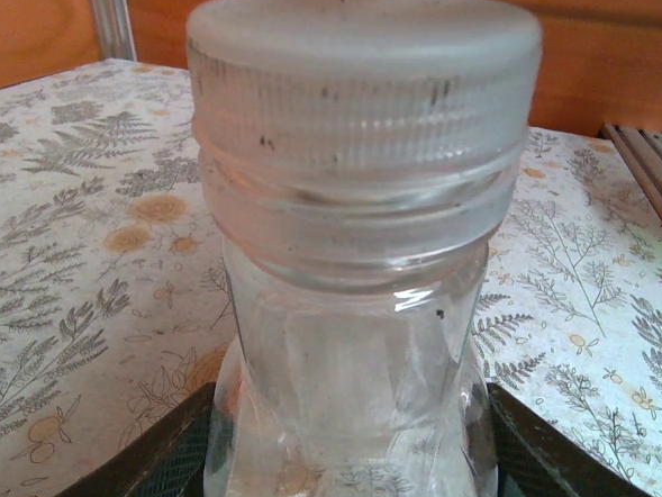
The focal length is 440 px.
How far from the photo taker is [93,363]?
20.9 centimetres

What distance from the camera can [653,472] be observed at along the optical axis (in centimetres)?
18.0

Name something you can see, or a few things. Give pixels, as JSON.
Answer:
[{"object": "white cap", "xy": [363, 70]}, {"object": "short clear bottle", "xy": [352, 369]}]

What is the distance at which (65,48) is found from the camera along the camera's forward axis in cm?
64.2

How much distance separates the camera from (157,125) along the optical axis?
18.07 inches

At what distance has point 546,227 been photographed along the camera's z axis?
34.2 centimetres

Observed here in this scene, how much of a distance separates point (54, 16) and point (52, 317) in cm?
57.5

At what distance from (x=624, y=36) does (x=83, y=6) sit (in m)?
0.736

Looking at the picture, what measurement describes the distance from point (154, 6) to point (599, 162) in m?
0.645

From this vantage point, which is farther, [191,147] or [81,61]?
[81,61]

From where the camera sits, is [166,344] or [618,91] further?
[618,91]

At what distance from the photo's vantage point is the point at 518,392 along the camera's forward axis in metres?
0.210

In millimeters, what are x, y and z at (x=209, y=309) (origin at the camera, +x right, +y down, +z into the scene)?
(-67, 34, 244)

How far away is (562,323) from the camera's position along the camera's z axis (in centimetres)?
25.3

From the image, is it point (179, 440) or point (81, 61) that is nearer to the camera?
point (179, 440)

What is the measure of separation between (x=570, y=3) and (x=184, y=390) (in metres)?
0.583

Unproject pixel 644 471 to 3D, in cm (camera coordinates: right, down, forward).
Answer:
(13.3, 9.5, 18.0)

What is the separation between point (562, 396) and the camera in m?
0.210
